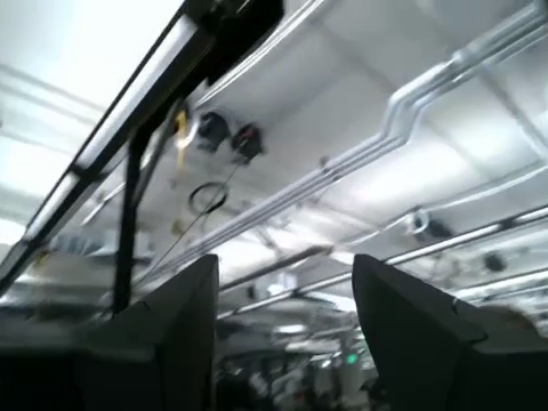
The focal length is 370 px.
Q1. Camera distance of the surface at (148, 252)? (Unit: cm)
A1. The depth is 287.9 cm.

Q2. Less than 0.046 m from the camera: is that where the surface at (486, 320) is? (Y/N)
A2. N.

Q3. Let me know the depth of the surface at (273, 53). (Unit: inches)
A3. About 60.4 in from the camera.

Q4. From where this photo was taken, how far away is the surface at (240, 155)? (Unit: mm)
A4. 2046 mm.

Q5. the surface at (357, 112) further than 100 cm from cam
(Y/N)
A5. Y.

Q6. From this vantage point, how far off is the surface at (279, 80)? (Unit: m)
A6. The depth is 1.649 m.

